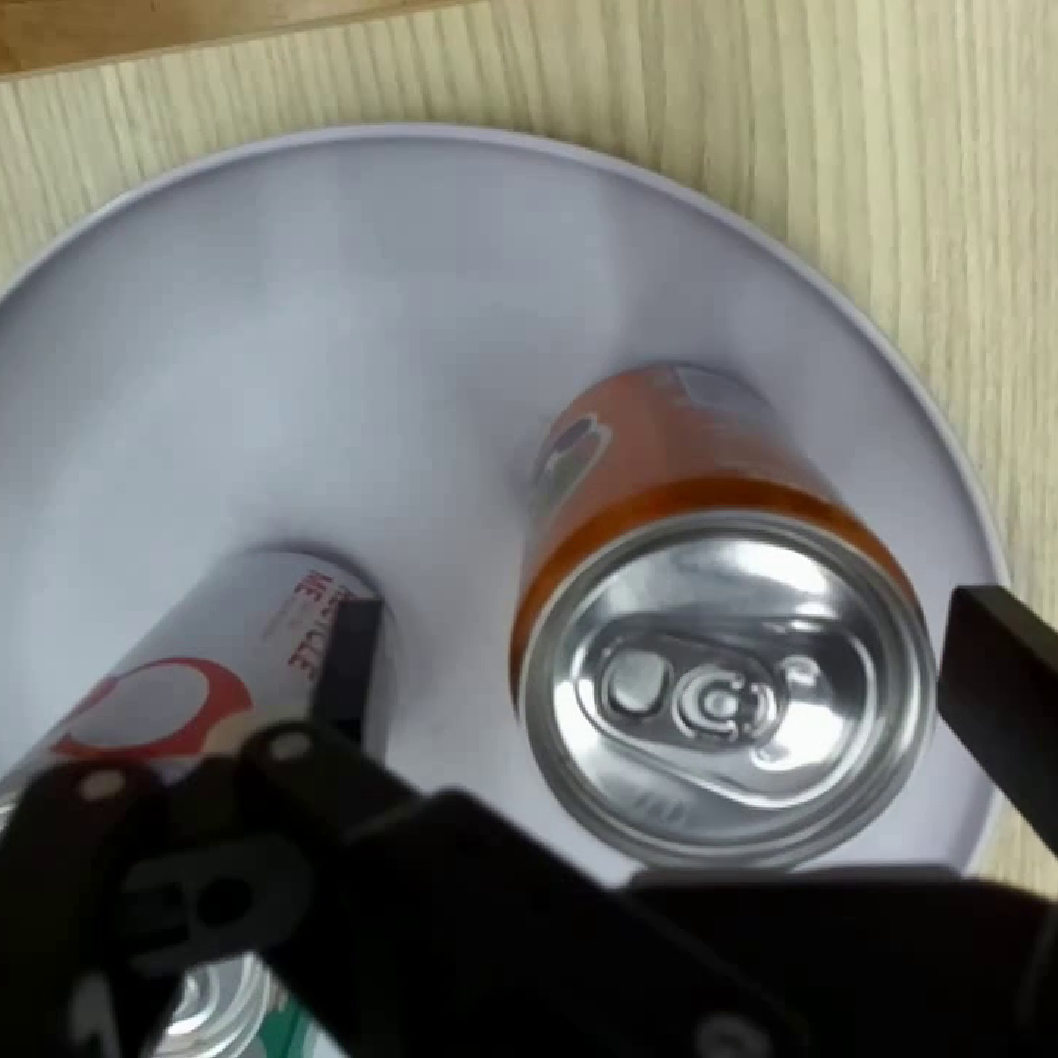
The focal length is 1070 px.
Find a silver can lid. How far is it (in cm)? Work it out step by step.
Location: (726, 670)
Edge pixels: (517, 689), (932, 689)
Size in pixels = 932 - 517 = 415 px
True size ≈ 5.5 cm
Distance from the camera = focal length * true size / size in pixels = 1070 * 5.5 / 415 = 14.2 cm
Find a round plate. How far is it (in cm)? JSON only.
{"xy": [282, 362], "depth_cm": 23.8}
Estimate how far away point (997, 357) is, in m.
0.226
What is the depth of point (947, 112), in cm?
21.1
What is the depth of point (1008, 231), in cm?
21.8
